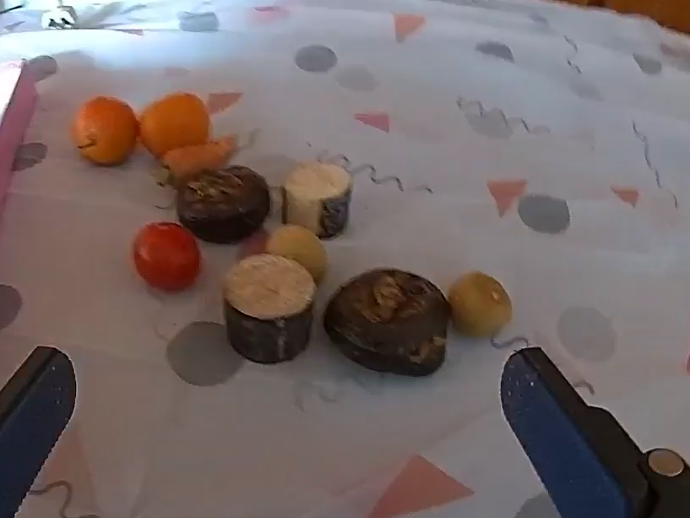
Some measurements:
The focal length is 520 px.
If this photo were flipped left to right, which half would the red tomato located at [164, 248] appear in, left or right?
right

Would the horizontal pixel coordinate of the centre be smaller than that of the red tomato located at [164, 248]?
no

